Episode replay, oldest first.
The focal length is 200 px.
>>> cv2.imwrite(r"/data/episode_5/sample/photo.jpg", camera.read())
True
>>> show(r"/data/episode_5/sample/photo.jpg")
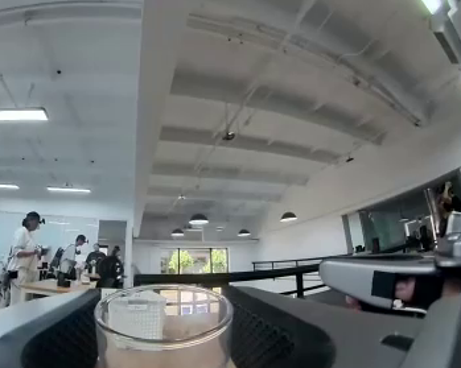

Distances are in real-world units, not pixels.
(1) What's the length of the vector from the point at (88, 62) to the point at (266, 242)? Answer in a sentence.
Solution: They're about 840 cm apart.
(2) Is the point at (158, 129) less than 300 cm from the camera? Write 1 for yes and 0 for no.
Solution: 1
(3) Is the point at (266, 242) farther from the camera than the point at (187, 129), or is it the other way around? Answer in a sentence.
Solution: I think the point at (266, 242).
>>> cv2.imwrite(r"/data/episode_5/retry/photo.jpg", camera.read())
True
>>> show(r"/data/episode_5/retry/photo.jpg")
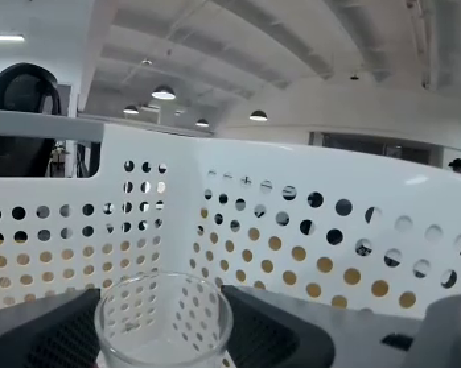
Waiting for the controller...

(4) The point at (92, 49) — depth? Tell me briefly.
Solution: Somewhere near 183 cm.
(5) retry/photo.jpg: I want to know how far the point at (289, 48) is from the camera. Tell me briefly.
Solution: Close to 446 cm.
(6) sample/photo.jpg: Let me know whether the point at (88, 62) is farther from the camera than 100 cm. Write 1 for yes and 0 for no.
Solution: 1
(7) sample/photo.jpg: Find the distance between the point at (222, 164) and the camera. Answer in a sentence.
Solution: It's about 602 cm away.
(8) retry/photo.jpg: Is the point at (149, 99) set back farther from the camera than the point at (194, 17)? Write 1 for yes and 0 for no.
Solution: 1
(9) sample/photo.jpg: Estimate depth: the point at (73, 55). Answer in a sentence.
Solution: It's roughly 192 cm from the lens.
